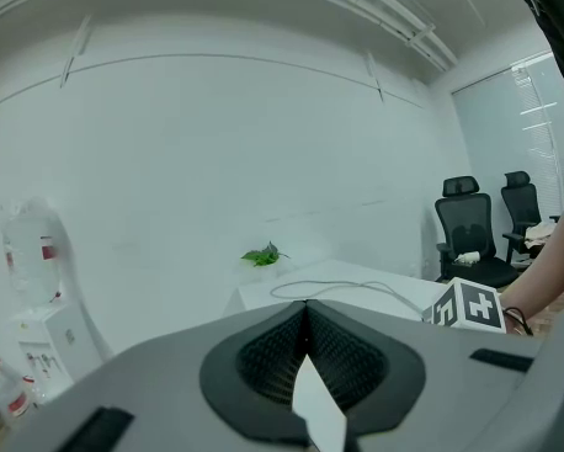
greater camera distance (point 411,107, point 302,126):
point 411,107
direct distance point 302,126–point 431,258 (cm):
193
point 185,230 range from camera (cm):
89
point 372,213-point 257,138 closer to camera:
point 257,138
camera range to point 431,258 (cm):
169
